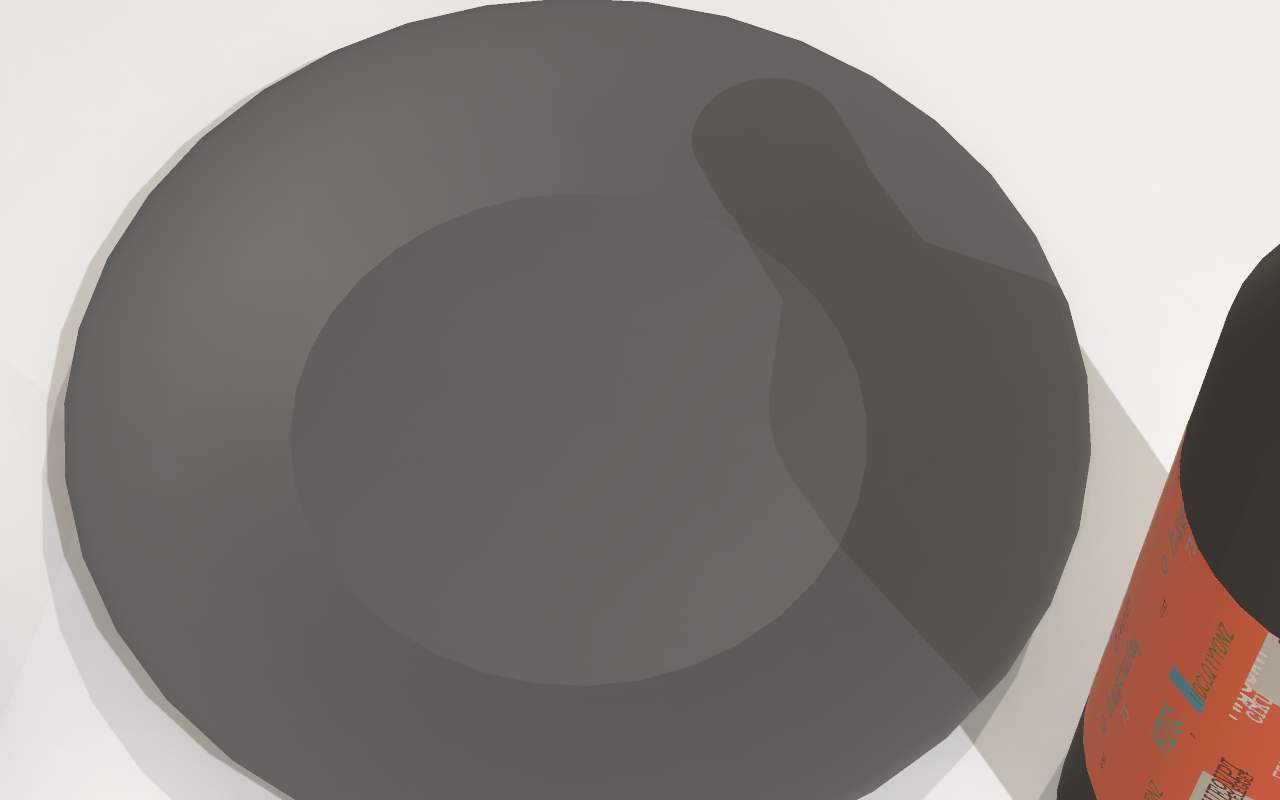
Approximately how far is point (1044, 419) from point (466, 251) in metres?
0.15

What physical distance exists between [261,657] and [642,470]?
104mm

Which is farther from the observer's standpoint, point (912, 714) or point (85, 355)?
point (85, 355)

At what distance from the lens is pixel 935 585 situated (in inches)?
24.21

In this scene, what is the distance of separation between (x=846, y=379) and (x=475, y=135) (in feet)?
0.39

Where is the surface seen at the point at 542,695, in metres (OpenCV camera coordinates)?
(-0.023, 0.068, 0.607)

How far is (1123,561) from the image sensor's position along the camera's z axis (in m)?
0.63

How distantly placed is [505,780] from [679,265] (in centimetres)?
15.3

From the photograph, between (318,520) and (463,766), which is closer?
(463,766)

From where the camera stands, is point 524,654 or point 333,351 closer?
point 524,654

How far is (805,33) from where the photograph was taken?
0.72 meters

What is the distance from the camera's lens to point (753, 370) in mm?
656

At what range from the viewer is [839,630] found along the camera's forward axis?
24.13 inches

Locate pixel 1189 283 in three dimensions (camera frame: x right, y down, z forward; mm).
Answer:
(142, -30, 677)

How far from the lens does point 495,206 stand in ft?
2.24

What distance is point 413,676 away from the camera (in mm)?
607

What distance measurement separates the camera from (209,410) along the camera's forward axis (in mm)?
640
